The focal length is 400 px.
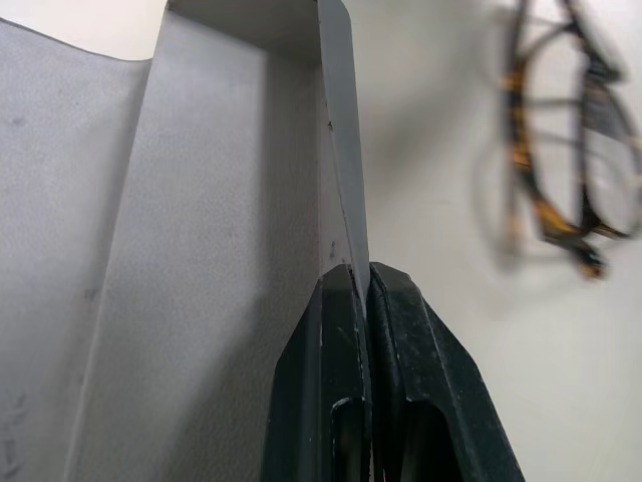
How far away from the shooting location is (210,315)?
0.097 meters

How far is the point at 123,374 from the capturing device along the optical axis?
84 millimetres

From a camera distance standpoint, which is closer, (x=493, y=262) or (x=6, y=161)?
(x=6, y=161)

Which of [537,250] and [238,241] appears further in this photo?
[537,250]

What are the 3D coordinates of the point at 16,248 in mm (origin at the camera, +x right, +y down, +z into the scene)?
(-72, 1, 91)

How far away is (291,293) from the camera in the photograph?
0.103m

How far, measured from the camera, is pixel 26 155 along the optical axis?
0.348 ft

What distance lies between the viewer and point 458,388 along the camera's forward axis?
6.0 cm

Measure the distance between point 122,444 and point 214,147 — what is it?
8.0 centimetres

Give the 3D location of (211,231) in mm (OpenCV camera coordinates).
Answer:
(-30, -3, 108)

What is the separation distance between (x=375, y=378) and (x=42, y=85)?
0.422ft

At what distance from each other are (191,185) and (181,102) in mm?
30

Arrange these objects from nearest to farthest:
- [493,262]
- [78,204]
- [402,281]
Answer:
[402,281] < [78,204] < [493,262]

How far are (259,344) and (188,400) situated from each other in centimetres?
2.0

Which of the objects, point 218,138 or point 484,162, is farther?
point 484,162

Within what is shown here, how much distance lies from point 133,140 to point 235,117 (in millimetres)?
32

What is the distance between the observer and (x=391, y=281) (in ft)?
0.250

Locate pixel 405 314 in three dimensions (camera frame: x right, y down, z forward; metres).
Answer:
(0.015, 0.013, 0.069)

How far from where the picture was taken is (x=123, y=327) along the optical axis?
3.49 inches

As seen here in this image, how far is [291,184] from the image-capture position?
0.123 meters

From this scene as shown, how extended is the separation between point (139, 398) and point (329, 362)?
4.7 cm

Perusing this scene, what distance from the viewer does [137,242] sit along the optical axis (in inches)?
3.77

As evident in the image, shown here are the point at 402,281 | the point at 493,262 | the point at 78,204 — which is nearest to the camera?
the point at 402,281
